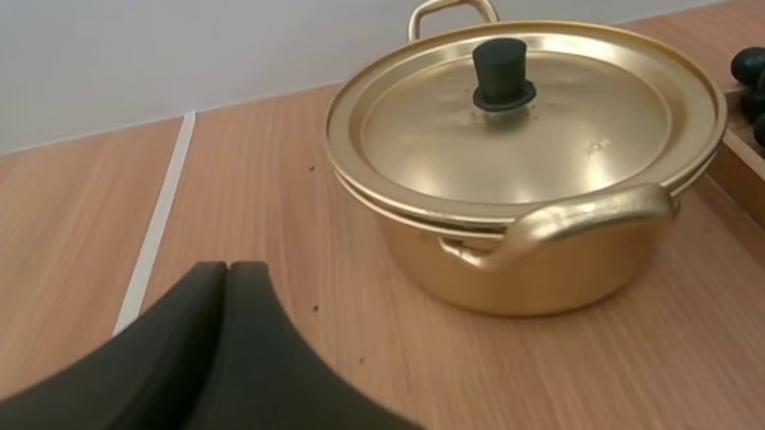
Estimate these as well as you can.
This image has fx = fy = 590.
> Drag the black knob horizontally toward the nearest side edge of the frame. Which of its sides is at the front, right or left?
right
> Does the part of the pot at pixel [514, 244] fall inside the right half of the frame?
yes
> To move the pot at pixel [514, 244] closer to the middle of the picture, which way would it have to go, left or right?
left
